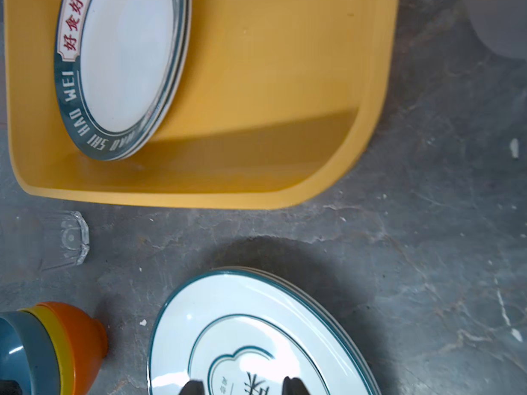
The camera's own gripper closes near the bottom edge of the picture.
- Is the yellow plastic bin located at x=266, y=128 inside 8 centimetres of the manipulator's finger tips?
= no
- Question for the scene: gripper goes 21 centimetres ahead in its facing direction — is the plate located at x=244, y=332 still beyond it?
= no
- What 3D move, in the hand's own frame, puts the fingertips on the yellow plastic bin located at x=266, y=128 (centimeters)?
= 2.2 to the right; 5.4 up; 16.0 forward
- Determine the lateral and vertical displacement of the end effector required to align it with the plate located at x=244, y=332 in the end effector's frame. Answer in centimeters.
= 0.4 to the right; 8.4 down
